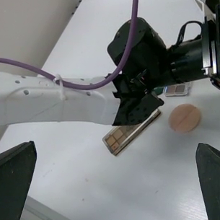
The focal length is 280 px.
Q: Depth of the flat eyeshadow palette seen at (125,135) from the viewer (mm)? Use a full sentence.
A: The scene depth at the flat eyeshadow palette seen at (125,135) is 574 mm.
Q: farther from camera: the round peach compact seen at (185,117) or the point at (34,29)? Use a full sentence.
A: Given the round peach compact seen at (185,117) and the point at (34,29), the farther one from the lens is the point at (34,29).
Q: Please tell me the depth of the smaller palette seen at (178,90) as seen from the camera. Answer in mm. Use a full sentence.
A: In camera coordinates, the smaller palette seen at (178,90) has a depth of 555 mm.
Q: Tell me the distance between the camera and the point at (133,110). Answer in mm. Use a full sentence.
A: Judging by eye, the point at (133,110) is 426 mm from the camera.
